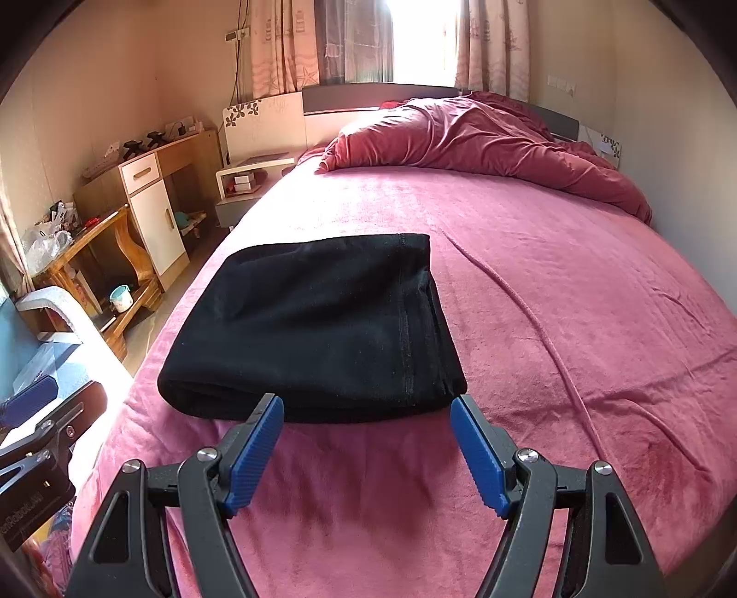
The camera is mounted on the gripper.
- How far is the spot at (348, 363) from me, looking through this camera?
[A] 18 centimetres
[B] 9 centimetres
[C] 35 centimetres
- [A]
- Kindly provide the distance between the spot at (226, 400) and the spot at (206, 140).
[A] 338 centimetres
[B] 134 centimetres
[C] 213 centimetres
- [C]
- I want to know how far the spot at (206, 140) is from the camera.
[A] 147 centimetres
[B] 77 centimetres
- [A]
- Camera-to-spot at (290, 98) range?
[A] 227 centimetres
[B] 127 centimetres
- [B]
